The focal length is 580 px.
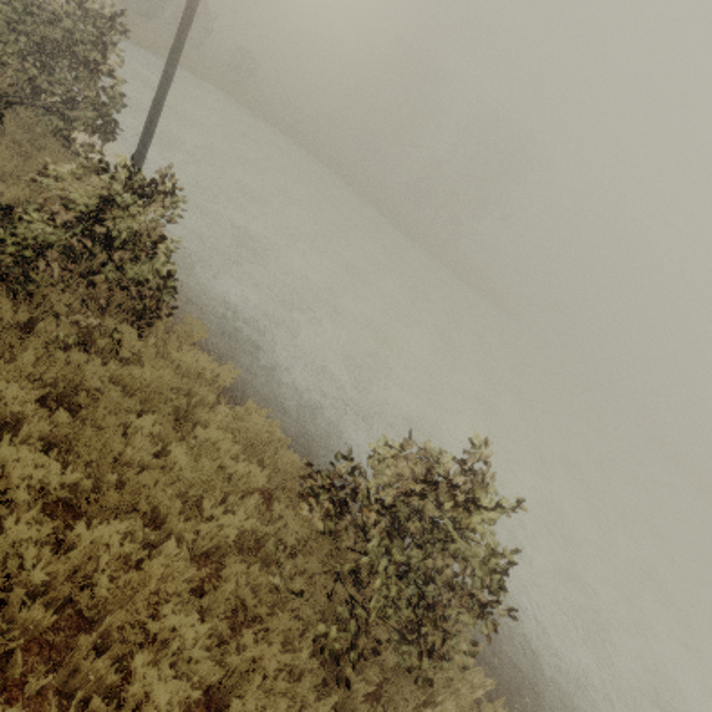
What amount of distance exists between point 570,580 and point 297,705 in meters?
10.3

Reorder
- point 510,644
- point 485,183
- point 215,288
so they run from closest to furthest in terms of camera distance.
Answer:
point 510,644, point 215,288, point 485,183

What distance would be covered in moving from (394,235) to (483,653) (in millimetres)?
33884

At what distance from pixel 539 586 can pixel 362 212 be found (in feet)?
97.0

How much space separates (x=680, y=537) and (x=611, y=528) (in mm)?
11556

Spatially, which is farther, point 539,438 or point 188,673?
point 539,438

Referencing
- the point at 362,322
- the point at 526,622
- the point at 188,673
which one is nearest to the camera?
the point at 188,673

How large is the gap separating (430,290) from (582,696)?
2513cm

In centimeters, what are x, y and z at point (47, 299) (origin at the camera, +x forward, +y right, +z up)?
(713, -373, 74)

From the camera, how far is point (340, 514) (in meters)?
6.55

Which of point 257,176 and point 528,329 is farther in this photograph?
point 528,329

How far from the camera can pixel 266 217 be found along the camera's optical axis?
19.7 metres

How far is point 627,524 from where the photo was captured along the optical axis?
23941 mm

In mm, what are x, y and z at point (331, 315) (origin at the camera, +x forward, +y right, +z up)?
(16575, -665, 1263)

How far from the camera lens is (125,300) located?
781 cm

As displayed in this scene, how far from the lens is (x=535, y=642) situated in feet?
34.4

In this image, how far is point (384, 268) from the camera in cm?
2835

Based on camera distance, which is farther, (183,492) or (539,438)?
(539,438)

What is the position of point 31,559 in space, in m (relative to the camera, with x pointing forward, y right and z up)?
(4.92, -2.54, -1.55)

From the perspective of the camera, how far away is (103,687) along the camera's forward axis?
4733 mm

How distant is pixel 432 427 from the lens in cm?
1549
